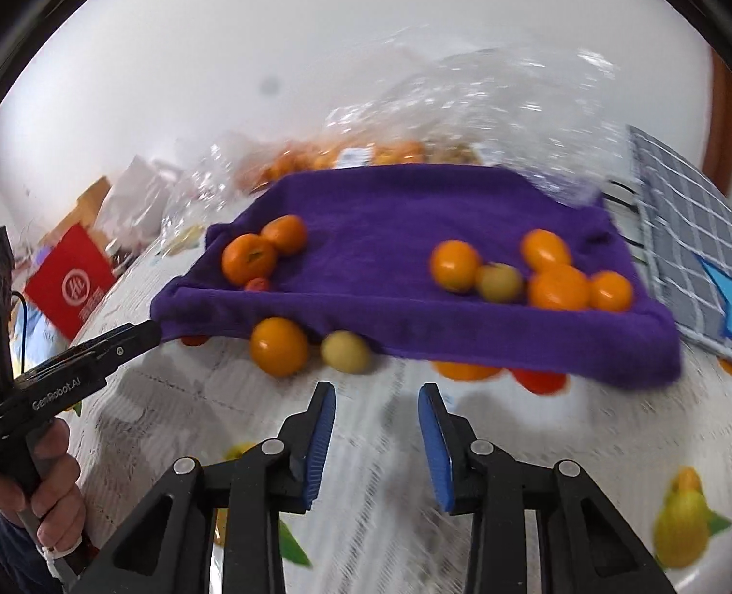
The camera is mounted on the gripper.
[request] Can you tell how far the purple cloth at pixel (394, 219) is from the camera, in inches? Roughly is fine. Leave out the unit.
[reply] 11
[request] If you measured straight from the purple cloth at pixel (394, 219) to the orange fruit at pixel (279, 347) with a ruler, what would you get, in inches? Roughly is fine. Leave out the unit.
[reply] 7
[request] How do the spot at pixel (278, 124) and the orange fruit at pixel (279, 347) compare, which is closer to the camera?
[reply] orange fruit at pixel (279, 347)
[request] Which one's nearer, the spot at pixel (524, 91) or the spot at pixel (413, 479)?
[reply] spot at pixel (413, 479)
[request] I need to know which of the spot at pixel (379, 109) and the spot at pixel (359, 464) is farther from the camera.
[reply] spot at pixel (379, 109)
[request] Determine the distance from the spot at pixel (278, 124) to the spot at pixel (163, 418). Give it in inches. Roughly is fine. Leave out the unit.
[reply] 20
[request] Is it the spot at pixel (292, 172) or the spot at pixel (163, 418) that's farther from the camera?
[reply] spot at pixel (292, 172)
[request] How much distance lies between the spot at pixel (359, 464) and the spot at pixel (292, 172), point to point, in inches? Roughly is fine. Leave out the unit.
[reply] 17
